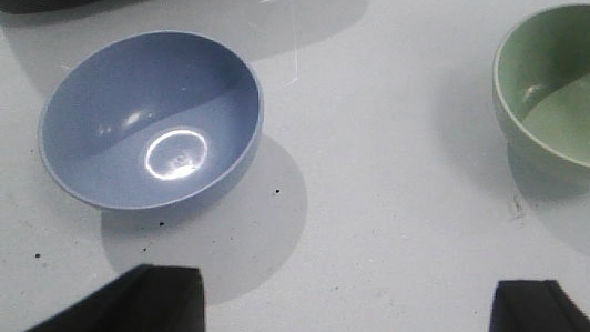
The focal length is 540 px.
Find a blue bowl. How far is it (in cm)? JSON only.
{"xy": [153, 120], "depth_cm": 39.3}
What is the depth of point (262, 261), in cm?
34.9
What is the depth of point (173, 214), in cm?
32.3
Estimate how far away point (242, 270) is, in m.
0.346
